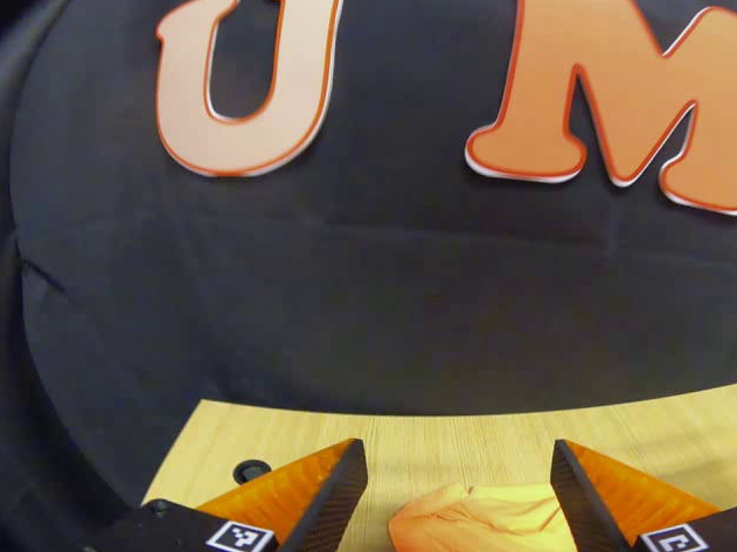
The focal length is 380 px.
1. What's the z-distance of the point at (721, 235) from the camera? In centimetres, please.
The camera is 30.0 centimetres from the point at (721, 235).
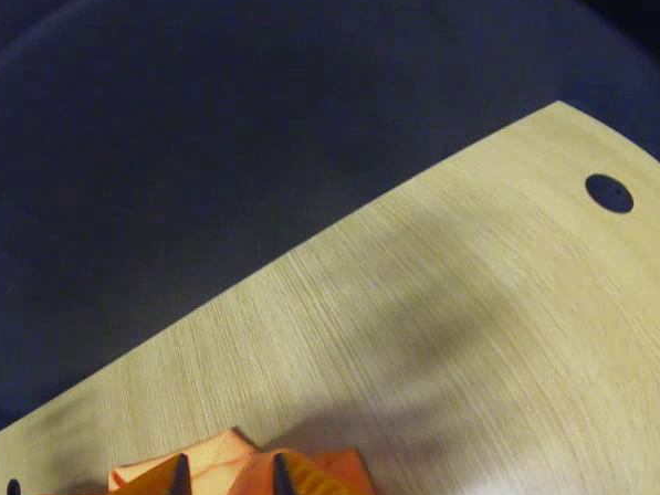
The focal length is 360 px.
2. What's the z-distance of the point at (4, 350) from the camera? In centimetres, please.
The camera is 23.7 centimetres from the point at (4, 350).
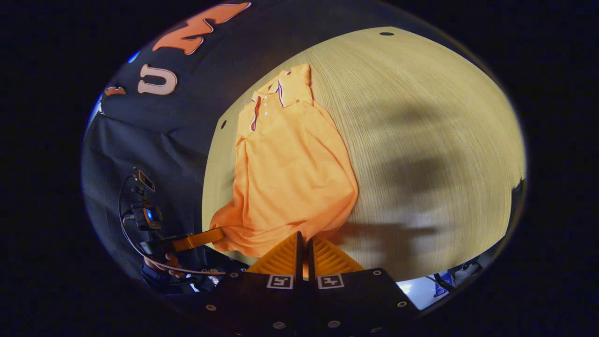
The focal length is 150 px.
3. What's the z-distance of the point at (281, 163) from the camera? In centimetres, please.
The camera is 24.6 centimetres from the point at (281, 163).
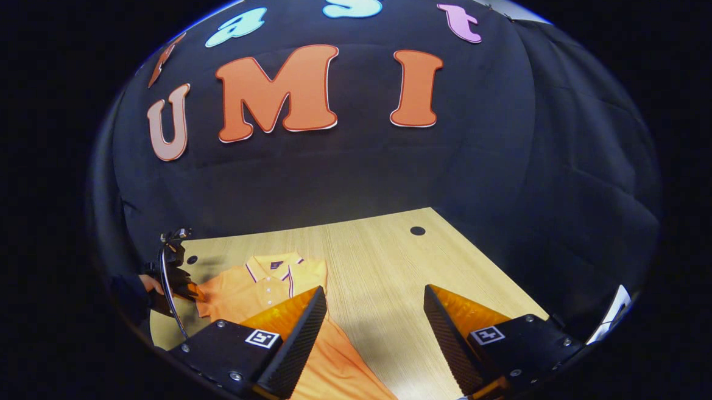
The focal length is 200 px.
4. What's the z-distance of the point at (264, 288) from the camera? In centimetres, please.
The camera is 40.1 centimetres from the point at (264, 288).
